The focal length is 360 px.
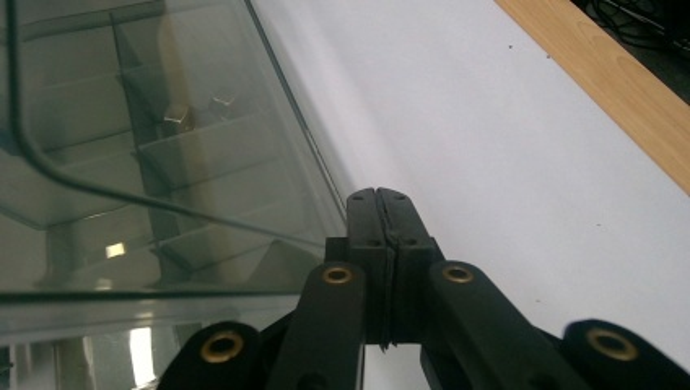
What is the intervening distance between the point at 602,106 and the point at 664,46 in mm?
1538

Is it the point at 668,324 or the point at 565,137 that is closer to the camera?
the point at 668,324

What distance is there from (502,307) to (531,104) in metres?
0.228

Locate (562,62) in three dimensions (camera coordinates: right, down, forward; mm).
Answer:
(183, -111, 294)

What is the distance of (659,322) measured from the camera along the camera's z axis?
186mm

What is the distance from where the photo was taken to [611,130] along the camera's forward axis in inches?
9.55

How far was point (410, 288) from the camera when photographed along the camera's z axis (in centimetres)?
7.9

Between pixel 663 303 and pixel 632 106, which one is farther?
pixel 632 106

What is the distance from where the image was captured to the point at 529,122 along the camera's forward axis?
239 millimetres

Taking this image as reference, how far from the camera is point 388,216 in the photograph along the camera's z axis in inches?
3.65

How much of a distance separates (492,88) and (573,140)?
64 mm

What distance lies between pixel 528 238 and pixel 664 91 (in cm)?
21.2

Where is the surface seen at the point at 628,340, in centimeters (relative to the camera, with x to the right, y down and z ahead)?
(4.5, 2.3, 5.5)

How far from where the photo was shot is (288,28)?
263mm

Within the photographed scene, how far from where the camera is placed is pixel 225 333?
2.29 inches

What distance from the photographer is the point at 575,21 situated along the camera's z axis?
1.052 ft

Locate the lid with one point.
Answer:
[122, 163]

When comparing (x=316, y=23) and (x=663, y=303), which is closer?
(x=663, y=303)
